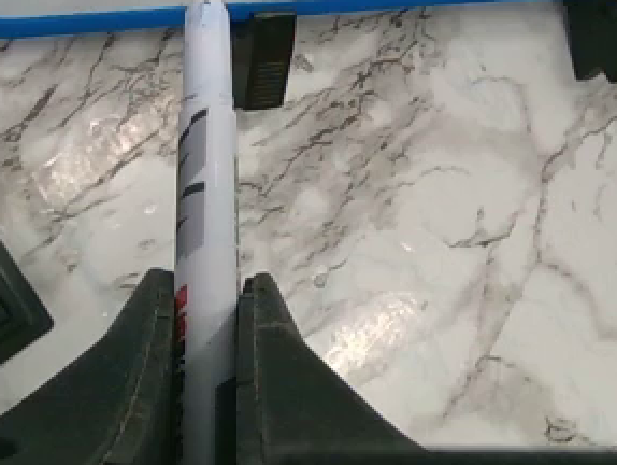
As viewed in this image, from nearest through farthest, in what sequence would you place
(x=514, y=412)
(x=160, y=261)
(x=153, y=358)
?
1. (x=153, y=358)
2. (x=160, y=261)
3. (x=514, y=412)

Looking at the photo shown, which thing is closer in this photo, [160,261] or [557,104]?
[160,261]

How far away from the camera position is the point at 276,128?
0.868ft

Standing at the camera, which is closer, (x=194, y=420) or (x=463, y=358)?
(x=194, y=420)

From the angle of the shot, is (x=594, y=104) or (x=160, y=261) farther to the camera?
(x=594, y=104)

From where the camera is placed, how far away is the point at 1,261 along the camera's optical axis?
0.658ft

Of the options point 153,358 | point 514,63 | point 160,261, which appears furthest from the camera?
point 514,63

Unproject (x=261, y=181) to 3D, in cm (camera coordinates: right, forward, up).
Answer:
(-1.5, 25.9, 1.6)

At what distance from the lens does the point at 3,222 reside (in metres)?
0.223

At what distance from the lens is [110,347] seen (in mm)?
106

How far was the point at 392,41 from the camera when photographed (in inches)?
11.39

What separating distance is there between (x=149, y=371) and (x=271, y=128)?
0.171m

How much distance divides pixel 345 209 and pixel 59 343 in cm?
9.9

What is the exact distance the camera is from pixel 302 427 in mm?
84

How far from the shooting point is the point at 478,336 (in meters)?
0.287

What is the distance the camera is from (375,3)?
258 mm

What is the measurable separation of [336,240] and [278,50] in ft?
0.211

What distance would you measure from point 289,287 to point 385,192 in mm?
48

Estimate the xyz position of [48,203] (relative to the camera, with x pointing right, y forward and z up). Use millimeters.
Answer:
(-72, 229, 8)

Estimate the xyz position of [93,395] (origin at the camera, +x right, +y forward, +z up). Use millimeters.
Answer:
(-23, 91, -18)

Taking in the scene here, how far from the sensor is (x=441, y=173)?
0.953 ft

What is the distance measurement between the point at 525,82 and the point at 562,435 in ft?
0.412

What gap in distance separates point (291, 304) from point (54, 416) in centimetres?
17.5
